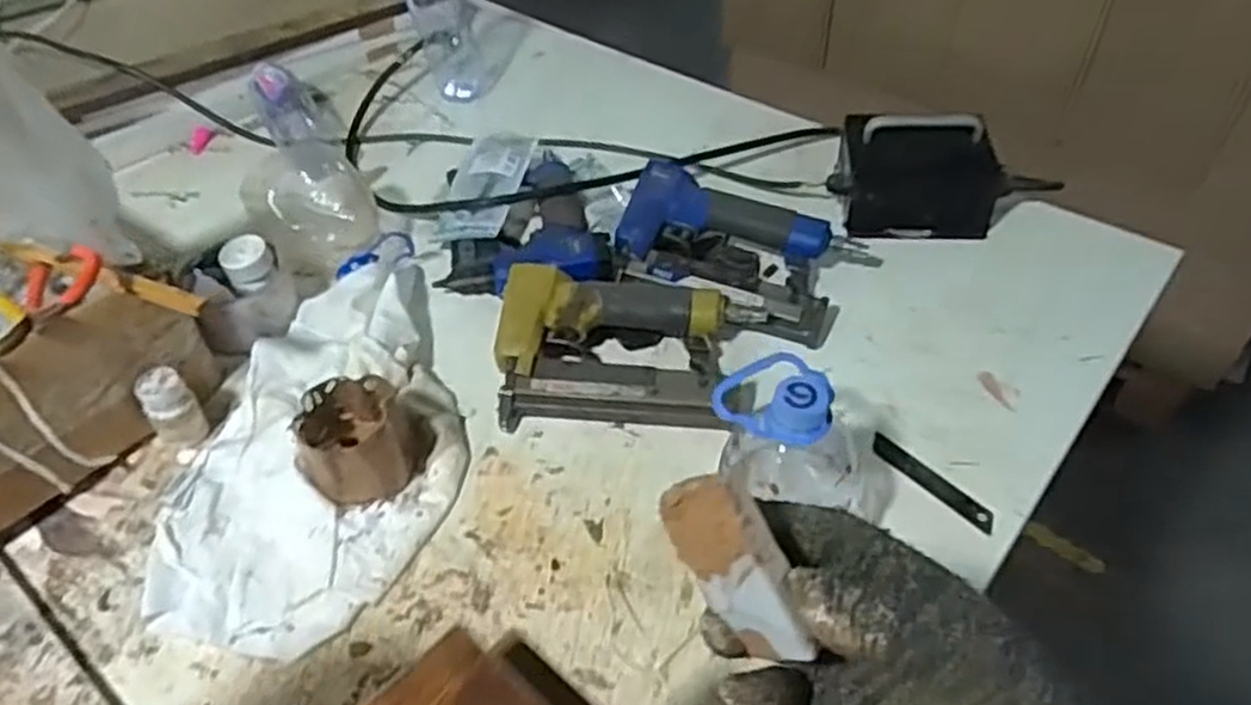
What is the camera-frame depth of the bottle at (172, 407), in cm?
63.5
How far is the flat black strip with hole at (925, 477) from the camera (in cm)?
59.6
